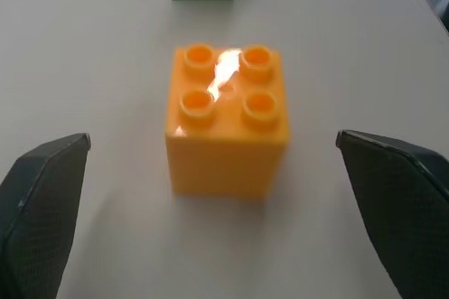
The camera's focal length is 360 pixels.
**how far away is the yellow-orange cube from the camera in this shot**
From where the picture was taken, the yellow-orange cube is about 92mm away.

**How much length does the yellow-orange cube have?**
From one end to the other, the yellow-orange cube is roughly 45mm.

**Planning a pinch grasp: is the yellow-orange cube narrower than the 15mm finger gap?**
No.

